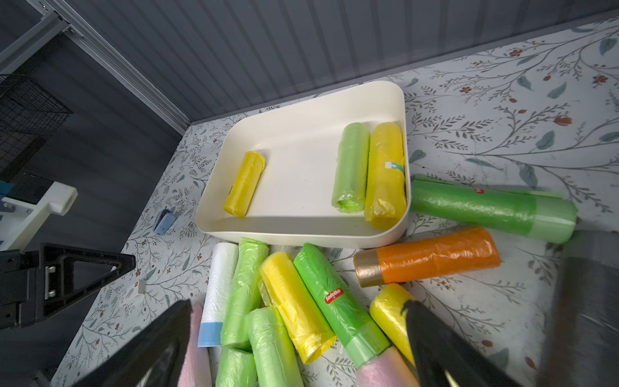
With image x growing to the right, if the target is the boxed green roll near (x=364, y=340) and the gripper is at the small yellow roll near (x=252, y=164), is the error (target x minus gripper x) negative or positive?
positive
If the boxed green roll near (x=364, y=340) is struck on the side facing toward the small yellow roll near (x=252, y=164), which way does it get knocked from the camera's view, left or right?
right
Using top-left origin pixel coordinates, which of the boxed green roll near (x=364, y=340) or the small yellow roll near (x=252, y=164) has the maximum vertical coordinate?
the boxed green roll
